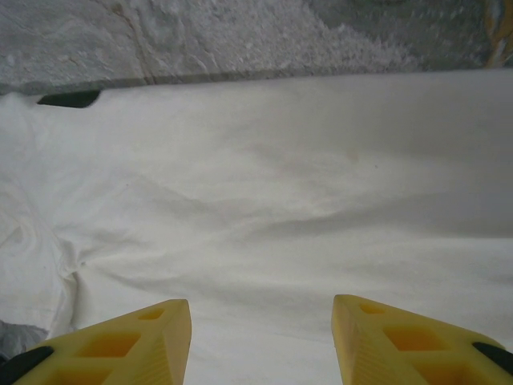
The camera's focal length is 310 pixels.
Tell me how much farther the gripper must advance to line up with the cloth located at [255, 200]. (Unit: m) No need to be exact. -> 0.09 m ahead.
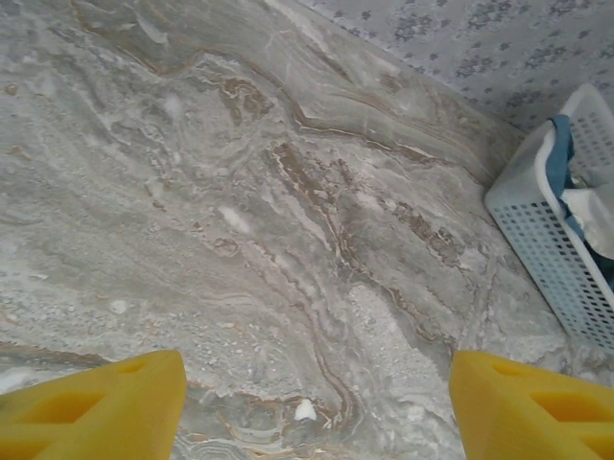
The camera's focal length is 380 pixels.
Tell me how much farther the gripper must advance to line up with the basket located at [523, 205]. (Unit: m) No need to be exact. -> 0.36 m ahead.
